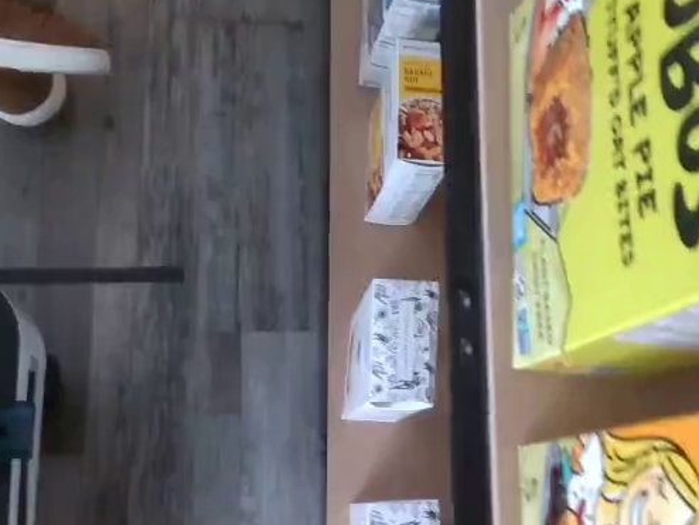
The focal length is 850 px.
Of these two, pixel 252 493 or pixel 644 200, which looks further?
pixel 252 493

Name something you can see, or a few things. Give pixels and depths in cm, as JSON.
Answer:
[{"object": "green box", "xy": [669, 152], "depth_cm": 22.2}, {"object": "orange box", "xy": [685, 520], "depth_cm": 18.9}]

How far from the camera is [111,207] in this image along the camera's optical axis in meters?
1.08

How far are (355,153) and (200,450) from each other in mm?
401

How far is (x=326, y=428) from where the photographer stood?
1029mm

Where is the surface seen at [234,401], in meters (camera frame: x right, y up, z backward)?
(-0.138, -0.166, -1.024)

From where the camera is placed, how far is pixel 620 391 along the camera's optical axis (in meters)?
0.33

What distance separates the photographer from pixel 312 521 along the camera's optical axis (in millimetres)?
994

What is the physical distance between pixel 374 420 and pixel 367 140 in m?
0.34

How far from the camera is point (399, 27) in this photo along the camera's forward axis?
0.94 m

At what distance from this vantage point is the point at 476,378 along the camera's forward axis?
347 millimetres

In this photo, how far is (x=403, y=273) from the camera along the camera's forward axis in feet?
3.34

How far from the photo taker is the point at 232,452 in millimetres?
1006

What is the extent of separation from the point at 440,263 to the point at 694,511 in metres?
0.84

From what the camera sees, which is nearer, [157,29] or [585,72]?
[585,72]

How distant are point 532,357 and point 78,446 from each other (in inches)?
31.45

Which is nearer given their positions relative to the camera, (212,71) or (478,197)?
(478,197)

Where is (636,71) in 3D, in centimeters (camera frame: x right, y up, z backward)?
(8.2, 5.5, -24.4)
